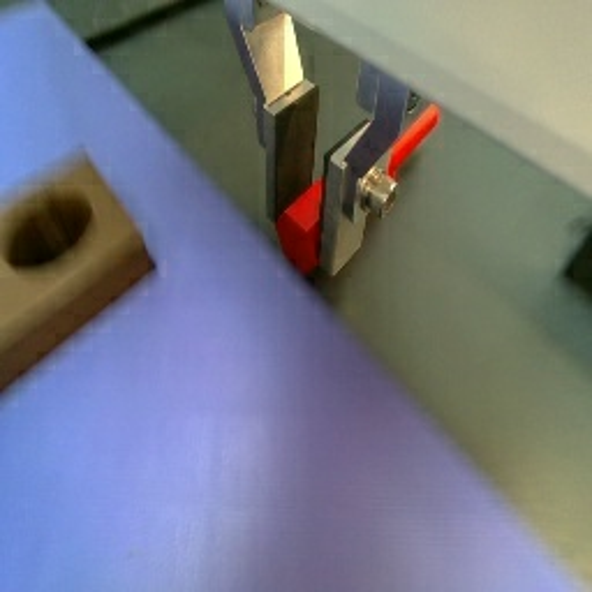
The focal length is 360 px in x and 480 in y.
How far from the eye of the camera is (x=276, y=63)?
0.400 ft

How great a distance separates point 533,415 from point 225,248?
120mm

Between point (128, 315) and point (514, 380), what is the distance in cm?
13.7

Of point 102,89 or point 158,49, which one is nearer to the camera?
point 102,89

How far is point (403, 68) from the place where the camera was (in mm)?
64

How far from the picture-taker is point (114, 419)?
0.07 meters

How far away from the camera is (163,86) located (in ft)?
0.74

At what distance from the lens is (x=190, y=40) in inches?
9.90

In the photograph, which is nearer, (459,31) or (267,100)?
(459,31)

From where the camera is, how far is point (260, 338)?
8.1 centimetres

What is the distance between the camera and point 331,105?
218 millimetres

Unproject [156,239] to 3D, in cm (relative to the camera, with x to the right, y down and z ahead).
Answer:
(-3.5, -1.2, 9.4)

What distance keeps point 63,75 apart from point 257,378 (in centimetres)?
11.7

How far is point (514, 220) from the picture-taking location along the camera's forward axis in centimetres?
17.7

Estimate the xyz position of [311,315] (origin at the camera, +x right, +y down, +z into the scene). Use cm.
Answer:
(0.5, 0.3, 8.5)

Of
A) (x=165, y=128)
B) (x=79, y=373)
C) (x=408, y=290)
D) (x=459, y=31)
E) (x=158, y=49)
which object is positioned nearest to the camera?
(x=459, y=31)

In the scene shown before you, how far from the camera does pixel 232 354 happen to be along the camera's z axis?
7.9cm

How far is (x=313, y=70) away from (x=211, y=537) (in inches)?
8.89

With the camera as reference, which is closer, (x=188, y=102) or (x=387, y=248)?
(x=387, y=248)

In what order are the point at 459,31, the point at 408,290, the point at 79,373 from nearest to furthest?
1. the point at 459,31
2. the point at 79,373
3. the point at 408,290

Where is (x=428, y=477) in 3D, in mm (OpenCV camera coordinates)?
(27, 25, 68)

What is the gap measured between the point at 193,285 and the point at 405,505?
58mm

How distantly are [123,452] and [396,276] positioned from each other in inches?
4.88
